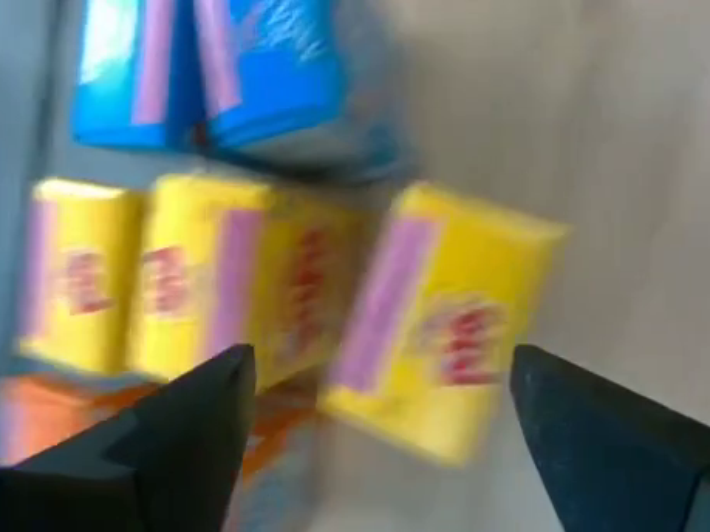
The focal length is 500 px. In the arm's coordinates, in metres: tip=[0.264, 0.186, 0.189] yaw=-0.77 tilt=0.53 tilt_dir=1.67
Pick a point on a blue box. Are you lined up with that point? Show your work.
Blue box: at (136, 95)
Where the gripper would land: (429, 349)
Offset right in the picture ≈ -0.098 m
Offset up in the picture ≈ 0.081 m
Picture right, in the arm's axes = (cos(yaw), sin(yaw)) = (cos(-0.77), sin(-0.77)) = (0.718, -0.696)
Picture up, in the arm's axes = (-sin(yaw), cos(yaw)) = (0.696, 0.718)
Move = offset right × picture right + offset up × picture up = -0.098 × (0.718, -0.696) + 0.081 × (0.696, 0.718) = (-0.014, 0.126) m
New position = tip + move = (0.264, 0.186) + (-0.014, 0.126) = (0.250, 0.312) m
Distance to move = √((-0.014)² + 0.126²) = 0.127 m
Lined up (within 0.02 m)? 0.127 ≥ 0.02, so no
